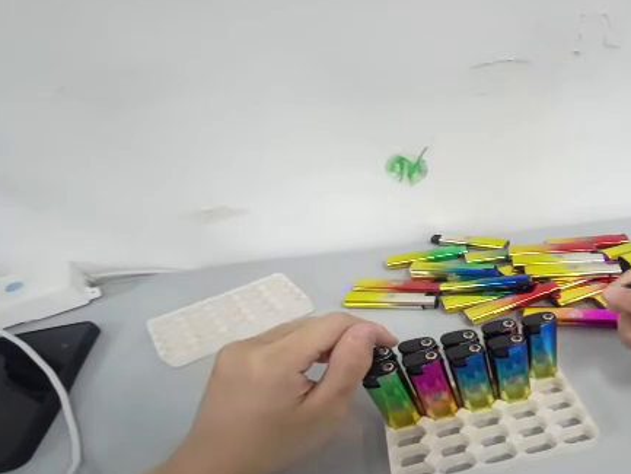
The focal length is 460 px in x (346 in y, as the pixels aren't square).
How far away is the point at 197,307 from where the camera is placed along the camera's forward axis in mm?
463

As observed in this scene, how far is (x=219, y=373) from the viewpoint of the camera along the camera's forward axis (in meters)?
0.237

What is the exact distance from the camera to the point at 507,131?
0.400 metres

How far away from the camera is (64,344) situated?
462 mm

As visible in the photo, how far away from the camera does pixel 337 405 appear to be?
0.715 ft

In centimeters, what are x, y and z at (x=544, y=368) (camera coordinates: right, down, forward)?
(14.0, 11.0, 26.0)

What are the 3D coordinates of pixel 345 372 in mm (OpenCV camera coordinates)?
(13, 84, 221)

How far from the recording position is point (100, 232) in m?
0.565

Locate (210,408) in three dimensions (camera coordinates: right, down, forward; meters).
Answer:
(-0.046, 0.104, 0.232)

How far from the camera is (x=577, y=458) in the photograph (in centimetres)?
20.6

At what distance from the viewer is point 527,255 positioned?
1.227ft

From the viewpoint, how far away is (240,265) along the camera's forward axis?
54.2cm

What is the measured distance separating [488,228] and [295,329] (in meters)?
0.298
